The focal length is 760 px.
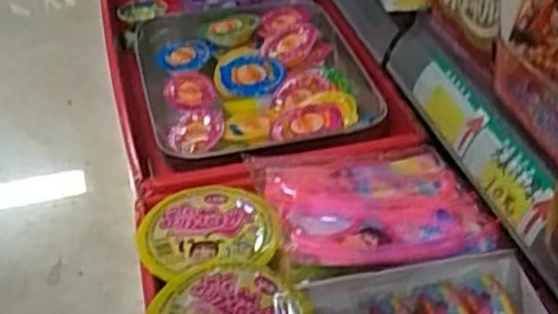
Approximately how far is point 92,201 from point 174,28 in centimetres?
19.9

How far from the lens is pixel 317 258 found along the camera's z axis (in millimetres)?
476

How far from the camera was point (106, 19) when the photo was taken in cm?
85.4

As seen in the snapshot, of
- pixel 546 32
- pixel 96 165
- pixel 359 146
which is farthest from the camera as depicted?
pixel 96 165

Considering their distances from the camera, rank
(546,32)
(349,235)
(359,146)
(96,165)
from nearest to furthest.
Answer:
(546,32) → (349,235) → (359,146) → (96,165)

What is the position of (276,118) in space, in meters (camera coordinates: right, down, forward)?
(-0.002, -0.034, 0.675)

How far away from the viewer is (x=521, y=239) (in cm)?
44.6

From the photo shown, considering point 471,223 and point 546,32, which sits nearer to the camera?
point 546,32

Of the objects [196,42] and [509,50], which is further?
[196,42]

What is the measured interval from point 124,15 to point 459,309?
521 millimetres

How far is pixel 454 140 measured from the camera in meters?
0.518

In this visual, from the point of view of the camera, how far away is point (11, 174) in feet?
2.510

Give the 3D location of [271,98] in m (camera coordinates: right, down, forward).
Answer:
(-0.007, -0.054, 0.701)

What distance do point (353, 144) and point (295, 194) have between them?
10.6 centimetres

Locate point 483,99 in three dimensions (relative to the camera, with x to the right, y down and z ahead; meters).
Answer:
(0.131, -0.037, 0.497)

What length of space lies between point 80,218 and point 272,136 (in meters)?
0.202

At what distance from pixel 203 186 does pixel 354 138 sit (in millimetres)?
142

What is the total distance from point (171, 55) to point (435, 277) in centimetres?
41.1

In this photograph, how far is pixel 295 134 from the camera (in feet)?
2.146

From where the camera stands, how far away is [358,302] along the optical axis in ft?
1.566

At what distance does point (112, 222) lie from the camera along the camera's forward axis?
0.692 m

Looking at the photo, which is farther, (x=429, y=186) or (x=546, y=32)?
(x=429, y=186)

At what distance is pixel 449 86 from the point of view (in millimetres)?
534
